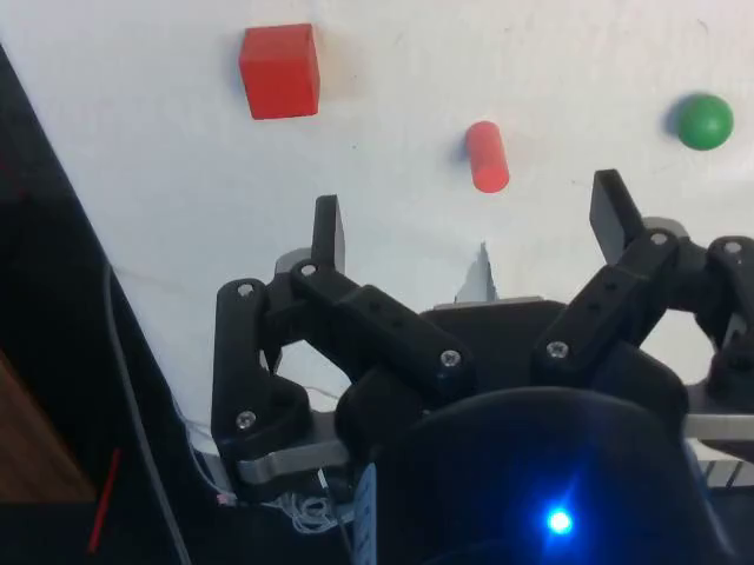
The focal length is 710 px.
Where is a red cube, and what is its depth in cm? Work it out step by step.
Position in the image: (278, 55)
Opposite edges: (275, 26), (283, 117)
Span in the image = √((283 − 275)² + (117 − 26)²) = 91 px
True span ≈ 6.6 cm
Distance from the camera = focal length × true span / span in the image = 710 × 6.6 / 91 = 51.5 cm
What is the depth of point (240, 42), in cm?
55.4
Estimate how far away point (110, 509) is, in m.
1.285
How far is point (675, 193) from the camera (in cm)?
65.7
